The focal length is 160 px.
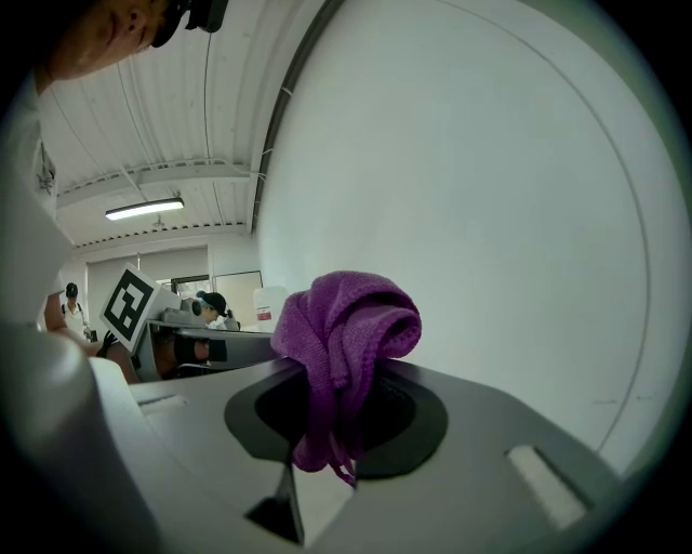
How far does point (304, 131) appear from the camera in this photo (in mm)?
732

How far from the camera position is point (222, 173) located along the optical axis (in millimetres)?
1588

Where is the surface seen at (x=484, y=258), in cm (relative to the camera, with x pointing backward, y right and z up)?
(-21.1, 22.0, 2.5)

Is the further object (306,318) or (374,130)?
(374,130)

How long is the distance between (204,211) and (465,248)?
3.848m

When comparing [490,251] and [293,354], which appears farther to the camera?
[490,251]

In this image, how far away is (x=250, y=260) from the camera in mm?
3396

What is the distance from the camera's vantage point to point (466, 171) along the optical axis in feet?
0.684

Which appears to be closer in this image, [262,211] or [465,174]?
[465,174]

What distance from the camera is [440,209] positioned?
26.1 centimetres

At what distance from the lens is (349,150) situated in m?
0.444

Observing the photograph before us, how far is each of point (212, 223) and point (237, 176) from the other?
79.64 inches

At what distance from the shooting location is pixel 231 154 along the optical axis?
1519 mm

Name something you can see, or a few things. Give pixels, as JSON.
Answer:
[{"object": "cloth", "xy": [347, 324]}]

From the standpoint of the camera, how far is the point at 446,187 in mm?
244

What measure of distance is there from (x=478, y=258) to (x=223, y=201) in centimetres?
350.5

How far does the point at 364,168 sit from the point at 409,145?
14.6 centimetres

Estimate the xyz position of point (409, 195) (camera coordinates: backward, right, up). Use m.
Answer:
(-0.309, 0.133, 0.165)
